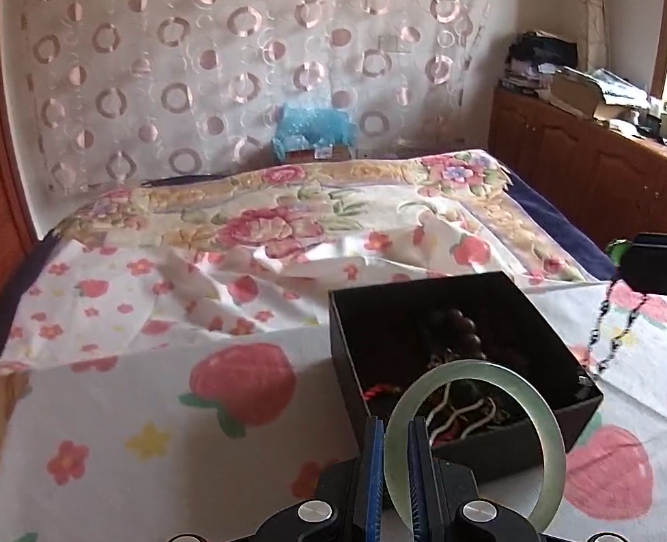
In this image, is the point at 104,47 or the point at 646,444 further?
the point at 104,47

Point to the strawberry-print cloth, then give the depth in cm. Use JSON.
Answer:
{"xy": [123, 407], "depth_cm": 26.2}

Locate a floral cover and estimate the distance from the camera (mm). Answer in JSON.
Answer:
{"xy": [287, 209], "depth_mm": 1168}

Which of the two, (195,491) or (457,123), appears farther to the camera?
(457,123)

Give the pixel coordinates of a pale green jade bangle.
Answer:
[541, 407]

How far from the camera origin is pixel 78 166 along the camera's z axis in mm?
1763

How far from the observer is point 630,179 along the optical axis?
4.165 ft

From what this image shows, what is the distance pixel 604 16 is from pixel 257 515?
2359 millimetres

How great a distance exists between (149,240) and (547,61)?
1929mm

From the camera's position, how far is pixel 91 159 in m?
1.77

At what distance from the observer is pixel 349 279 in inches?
31.80

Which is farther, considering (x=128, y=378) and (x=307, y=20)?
(x=307, y=20)

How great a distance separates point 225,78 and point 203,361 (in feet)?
5.91

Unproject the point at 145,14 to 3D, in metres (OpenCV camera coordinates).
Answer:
(-0.878, -1.161, 1.491)

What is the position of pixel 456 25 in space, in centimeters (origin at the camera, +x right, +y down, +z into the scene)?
(55.3, -124.9, 178.0)

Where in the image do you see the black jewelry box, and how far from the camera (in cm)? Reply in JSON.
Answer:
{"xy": [541, 331], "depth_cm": 23.9}

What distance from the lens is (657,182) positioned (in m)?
1.14

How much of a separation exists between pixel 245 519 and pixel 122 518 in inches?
3.05

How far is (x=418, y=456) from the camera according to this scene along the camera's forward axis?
9.4 centimetres

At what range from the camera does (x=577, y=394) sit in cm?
20.1

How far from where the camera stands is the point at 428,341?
28.3 centimetres

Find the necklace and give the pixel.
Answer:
[609, 338]
